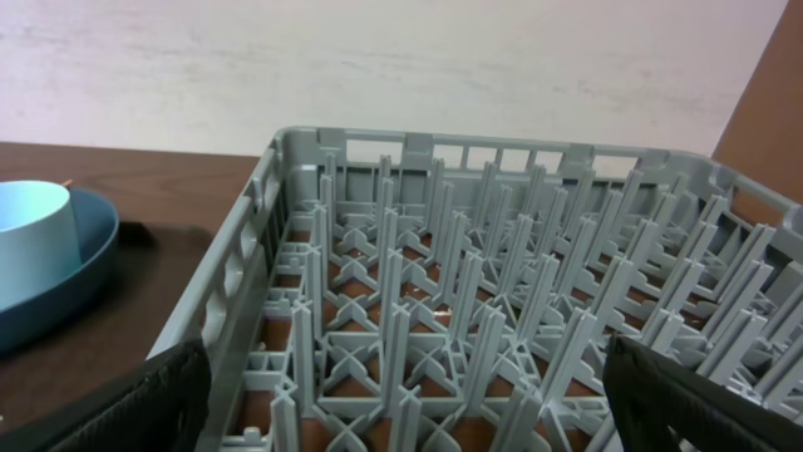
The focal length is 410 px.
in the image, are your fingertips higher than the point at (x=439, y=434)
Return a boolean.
True
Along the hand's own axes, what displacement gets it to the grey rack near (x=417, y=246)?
Right 0.017 metres, down 0.117 metres, forward 0.288 metres
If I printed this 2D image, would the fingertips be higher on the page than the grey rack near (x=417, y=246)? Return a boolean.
False
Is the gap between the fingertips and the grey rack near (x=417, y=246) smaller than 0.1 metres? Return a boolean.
False
